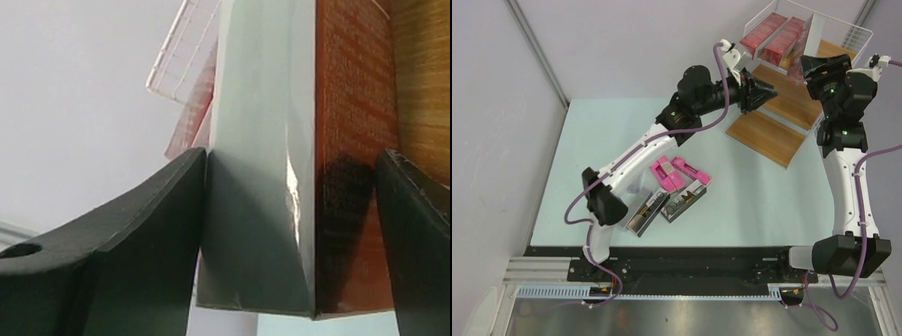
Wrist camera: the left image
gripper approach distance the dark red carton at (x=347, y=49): 2.8 cm.
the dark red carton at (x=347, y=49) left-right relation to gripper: Right.
